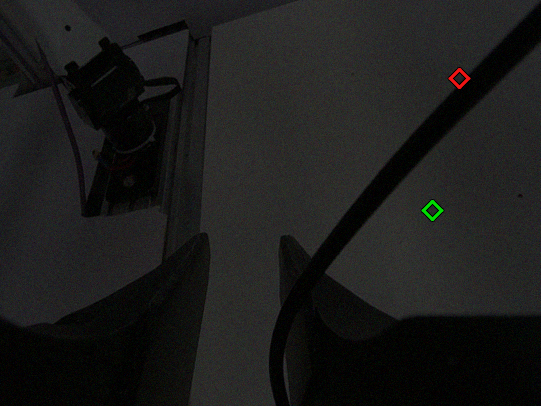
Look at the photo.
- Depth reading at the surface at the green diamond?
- 38.8 cm
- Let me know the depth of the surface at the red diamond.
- 48.7 cm
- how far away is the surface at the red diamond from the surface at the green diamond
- 19.8 cm
